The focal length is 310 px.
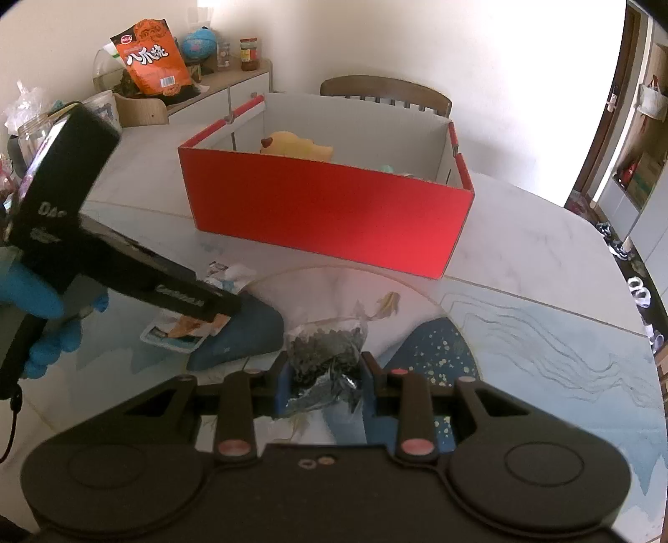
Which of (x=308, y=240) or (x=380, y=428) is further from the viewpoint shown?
(x=308, y=240)

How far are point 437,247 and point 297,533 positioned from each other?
0.896 feet

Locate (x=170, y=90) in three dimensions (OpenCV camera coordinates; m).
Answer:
(-0.397, -0.498, 0.602)

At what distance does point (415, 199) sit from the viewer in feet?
0.799

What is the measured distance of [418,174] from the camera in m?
0.431

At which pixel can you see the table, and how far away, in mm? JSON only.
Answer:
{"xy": [542, 318], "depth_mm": 281}

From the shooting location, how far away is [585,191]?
83.36 inches

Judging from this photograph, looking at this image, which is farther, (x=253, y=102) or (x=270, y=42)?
(x=270, y=42)

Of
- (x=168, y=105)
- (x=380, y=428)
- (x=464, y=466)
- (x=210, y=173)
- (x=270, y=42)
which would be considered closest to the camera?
(x=464, y=466)

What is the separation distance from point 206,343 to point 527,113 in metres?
1.215

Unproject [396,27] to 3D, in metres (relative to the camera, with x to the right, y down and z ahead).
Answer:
(0.239, -0.879, 0.766)

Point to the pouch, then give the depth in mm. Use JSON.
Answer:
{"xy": [184, 330], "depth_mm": 235}

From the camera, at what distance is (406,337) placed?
0.858 feet

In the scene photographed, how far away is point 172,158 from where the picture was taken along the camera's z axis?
0.476m

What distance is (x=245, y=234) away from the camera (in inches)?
12.94

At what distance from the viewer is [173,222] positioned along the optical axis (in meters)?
0.353

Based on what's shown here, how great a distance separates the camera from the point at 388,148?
0.414 m

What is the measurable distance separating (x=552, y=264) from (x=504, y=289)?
11.9 cm

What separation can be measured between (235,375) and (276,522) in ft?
0.192
